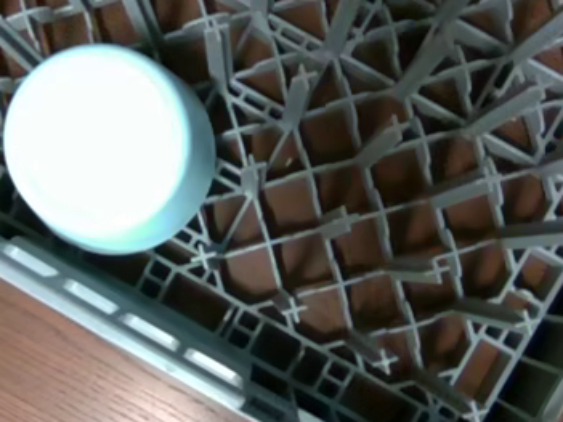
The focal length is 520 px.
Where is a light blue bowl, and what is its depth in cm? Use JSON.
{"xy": [111, 146], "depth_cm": 26.5}
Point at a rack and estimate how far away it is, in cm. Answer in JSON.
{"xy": [384, 302], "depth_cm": 34.9}
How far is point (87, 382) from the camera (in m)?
0.362
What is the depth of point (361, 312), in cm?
35.0
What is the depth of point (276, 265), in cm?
34.7
